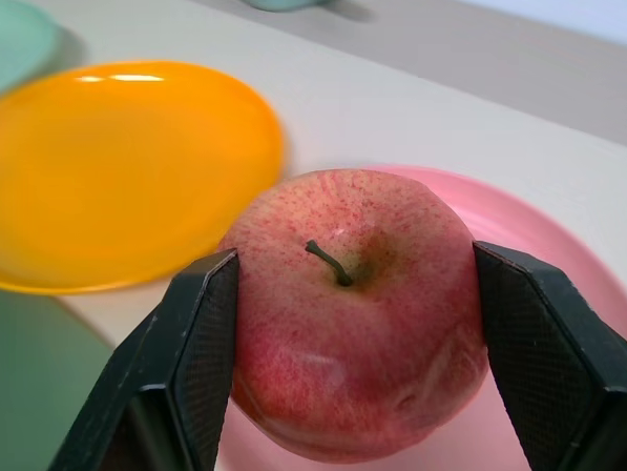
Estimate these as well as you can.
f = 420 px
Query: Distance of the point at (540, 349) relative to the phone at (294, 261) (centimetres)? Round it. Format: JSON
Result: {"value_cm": null}
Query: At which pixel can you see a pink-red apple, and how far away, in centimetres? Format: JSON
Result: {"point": [355, 309], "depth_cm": 9}
